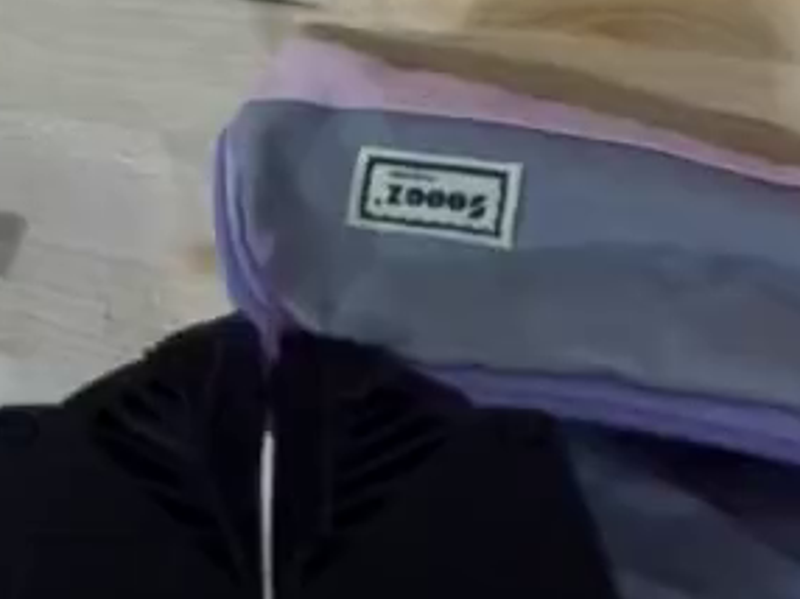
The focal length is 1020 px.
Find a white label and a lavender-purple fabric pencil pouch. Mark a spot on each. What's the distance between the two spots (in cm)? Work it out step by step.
White label: at (426, 191), depth ≈ 24.5 cm
Lavender-purple fabric pencil pouch: at (798, 340), depth ≈ 22.1 cm
Gap in the image plane ≈ 8.4 cm
Depth gap = 24.5 − 22.1 = 2.4 cm
Total distance = √(gap in the image plane² + depth gap²) = √(8.4² + 2.4²) = 8.7 cm
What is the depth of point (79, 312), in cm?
35.0
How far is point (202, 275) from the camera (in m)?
0.333
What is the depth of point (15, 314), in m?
0.356
